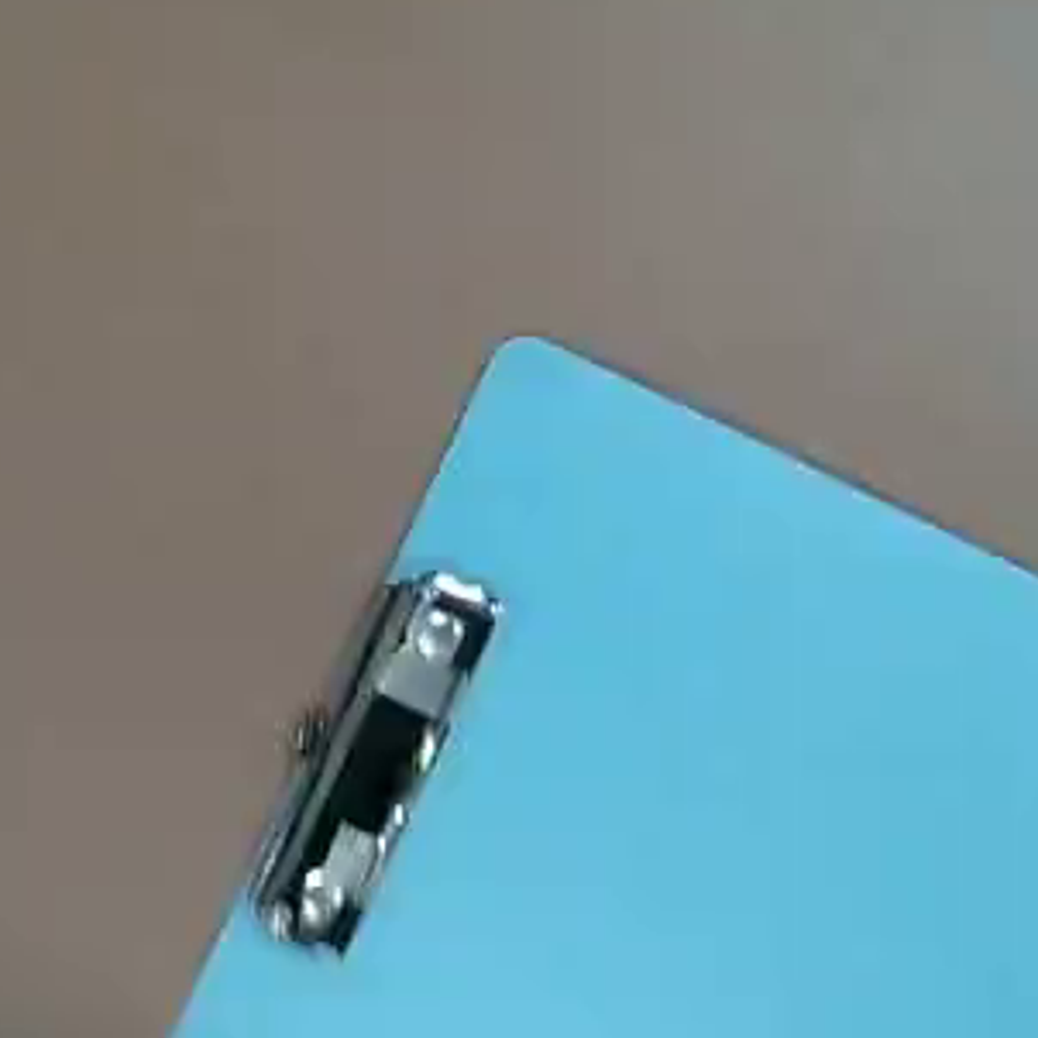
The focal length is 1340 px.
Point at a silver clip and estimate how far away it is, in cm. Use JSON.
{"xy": [366, 747], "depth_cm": 32.8}
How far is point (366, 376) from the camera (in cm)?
32.4
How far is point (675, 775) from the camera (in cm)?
32.9
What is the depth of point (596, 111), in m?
0.32
